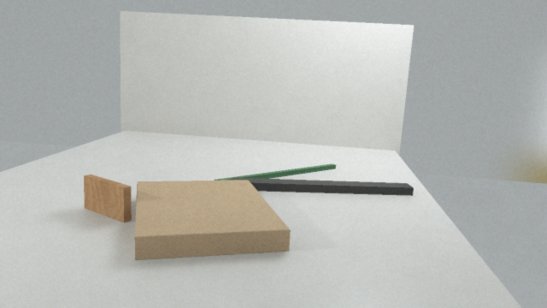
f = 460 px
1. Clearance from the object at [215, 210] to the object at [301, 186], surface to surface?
approximately 27 millimeters
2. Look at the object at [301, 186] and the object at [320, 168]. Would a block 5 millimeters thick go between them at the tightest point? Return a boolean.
true
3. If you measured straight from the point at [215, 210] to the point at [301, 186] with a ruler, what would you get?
approximately 221 millimeters
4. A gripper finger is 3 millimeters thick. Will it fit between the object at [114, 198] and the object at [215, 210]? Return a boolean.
true
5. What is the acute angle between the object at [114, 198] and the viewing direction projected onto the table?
approximately 56°
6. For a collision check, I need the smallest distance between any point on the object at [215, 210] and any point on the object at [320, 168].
approximately 57 millimeters
